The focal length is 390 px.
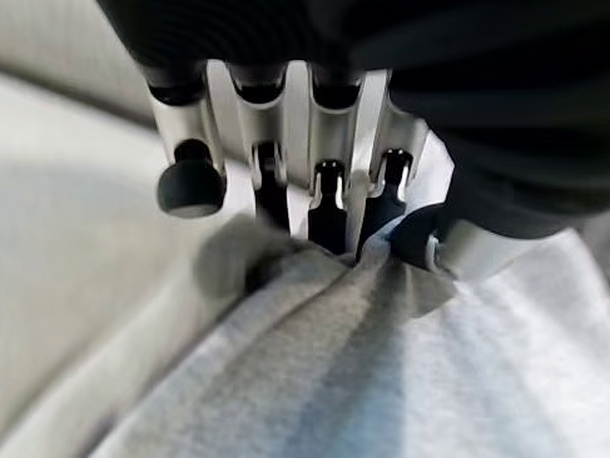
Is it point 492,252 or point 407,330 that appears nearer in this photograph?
point 492,252

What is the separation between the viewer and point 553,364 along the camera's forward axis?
10.7 cm

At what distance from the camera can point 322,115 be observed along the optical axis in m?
0.136

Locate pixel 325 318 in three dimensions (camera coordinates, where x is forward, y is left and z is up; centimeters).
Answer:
(10.3, -0.5, -2.4)

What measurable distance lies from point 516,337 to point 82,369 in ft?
0.389

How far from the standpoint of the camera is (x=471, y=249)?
8.7cm

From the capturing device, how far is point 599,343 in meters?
0.118

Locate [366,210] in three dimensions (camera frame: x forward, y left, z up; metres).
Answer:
(0.146, -0.023, 0.007)

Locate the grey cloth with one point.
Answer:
[390,413]

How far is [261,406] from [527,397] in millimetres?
69

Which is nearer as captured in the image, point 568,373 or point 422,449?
point 422,449

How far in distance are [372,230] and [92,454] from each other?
10.1 cm

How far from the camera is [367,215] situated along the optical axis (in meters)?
0.144

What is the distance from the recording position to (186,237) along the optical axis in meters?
0.148

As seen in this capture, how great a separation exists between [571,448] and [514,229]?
0.061 m

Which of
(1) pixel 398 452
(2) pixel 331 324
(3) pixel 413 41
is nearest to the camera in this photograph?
(3) pixel 413 41

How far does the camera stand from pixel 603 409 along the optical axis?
0.324 feet

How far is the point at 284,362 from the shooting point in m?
0.091
